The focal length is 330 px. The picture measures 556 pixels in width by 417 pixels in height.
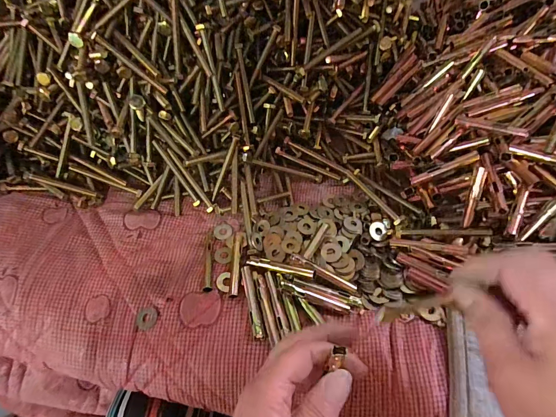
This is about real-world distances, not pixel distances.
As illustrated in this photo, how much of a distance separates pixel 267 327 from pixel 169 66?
11.26 inches

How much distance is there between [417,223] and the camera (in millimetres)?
347

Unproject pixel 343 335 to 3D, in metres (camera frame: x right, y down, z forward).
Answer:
(0.048, 0.093, 0.245)

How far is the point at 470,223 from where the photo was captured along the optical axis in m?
0.33

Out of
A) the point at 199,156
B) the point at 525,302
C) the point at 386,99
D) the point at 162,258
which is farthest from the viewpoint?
the point at 386,99

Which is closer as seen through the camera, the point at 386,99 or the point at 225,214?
the point at 225,214

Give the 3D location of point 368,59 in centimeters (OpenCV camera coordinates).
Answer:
(11.0, -18.1, 40.6)

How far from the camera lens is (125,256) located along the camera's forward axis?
0.34 metres

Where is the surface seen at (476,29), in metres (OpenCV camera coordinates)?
(0.217, -0.195, 0.365)

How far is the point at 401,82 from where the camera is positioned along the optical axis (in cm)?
40.0

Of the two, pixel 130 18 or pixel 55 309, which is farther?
pixel 130 18

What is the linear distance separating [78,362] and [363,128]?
38.0 cm

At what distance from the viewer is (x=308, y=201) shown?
0.38 m

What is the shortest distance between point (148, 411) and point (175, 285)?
0.371 feet

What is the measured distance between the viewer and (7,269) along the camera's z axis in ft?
1.04

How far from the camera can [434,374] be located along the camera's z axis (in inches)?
10.54

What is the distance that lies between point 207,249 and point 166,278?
46 millimetres

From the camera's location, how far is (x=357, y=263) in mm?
321

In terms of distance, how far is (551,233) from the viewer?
0.957ft

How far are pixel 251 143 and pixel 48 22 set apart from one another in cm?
25.6

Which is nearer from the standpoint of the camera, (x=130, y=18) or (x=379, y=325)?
(x=379, y=325)

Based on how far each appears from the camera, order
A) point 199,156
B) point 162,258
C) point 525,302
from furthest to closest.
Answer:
point 199,156, point 162,258, point 525,302
